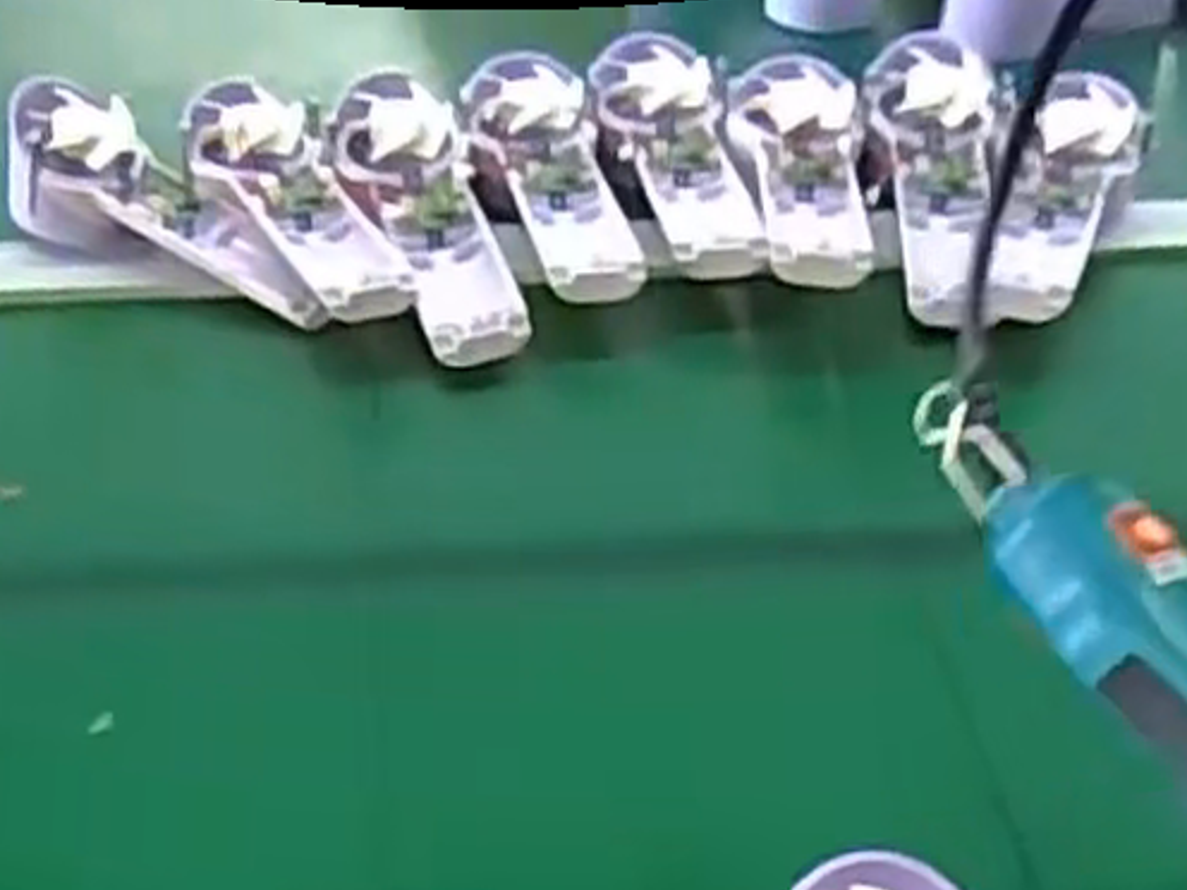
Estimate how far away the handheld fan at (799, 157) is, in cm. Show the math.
Opposite edges: (789, 52), (813, 288)
Actual span ≈ 10.5 cm
Span in the image = √((813 − 789)² + (288 − 52)²) = 237 px
Focal length ≈ 1750 px
Distance = focal length × actual span ÷ span in the image = 1750 × 10.5 ÷ 237 = 77.5 cm
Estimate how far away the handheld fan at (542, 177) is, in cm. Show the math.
Opposite edges: (504, 54), (594, 304)
Actual span ≈ 11.9 cm
Span in the image = √((594 − 504)² + (304 − 54)²) = 266 px
Distance = focal length × actual span ÷ span in the image = 1750 × 11.9 ÷ 266 = 78.3 cm
